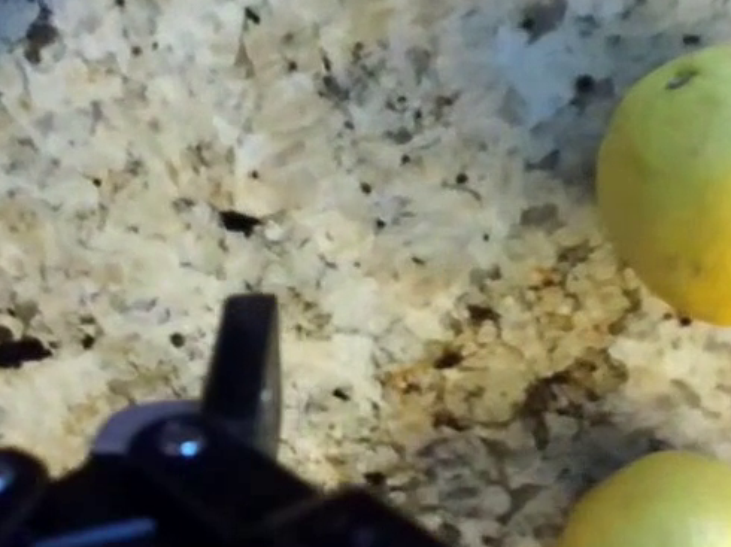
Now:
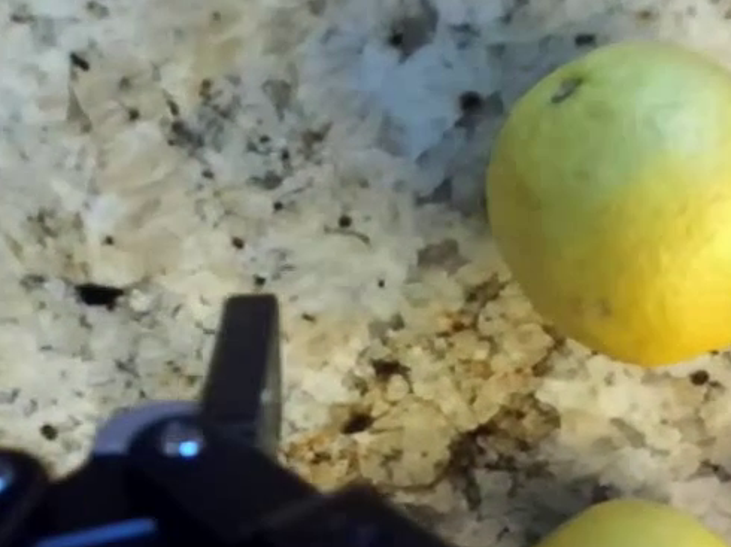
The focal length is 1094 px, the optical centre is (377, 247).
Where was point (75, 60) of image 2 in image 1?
[248, 13]
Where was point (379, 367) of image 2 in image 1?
[474, 311]
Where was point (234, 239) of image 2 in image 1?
[363, 184]
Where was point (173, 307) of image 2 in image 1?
[302, 239]
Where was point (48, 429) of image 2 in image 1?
[177, 338]
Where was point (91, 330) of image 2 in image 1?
[228, 252]
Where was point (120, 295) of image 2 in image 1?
[257, 224]
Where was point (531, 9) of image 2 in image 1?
[648, 9]
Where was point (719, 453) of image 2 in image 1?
out of view
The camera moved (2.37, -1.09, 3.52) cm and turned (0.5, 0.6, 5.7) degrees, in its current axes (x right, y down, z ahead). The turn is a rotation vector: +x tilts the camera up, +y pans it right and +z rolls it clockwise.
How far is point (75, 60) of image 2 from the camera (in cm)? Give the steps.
Same point in image 1: (248, 13)
Lens distortion: small
With the camera's turn undone = (248, 13) rotated by (-0.5, -0.6, -5.7) degrees = (214, 37)
Parallax in x = 214 - 75 = 139 px
Pixels from centre = 214 - 377 = -163 px
Depth = (focal length · move right - pixels from centre · move ahead) / parallax = (1094 · 2.37 - (-163) · 3.52) / 139 = (2592.78 - (-573.76)) / 139 = 3166.54 / 139 = 22.8 cm
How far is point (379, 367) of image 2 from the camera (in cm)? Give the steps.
Same point in image 1: (474, 311)
Lens distortion: small
With the camera's turn undone = (474, 311) rotated by (-0.5, -0.6, -5.7) degrees = (469, 311)
Parallax in x = 469 - 379 = 90 px
Pixels from centre = 469 - 377 = 92 px
Depth = (focal length · move right - pixels from centre · move ahead) / parallax = (1094 · 2.37 - 92 · 3.52) / 90 = (2592.78 - 323.84) / 90 = 2268.94 / 90 = 25.2 cm
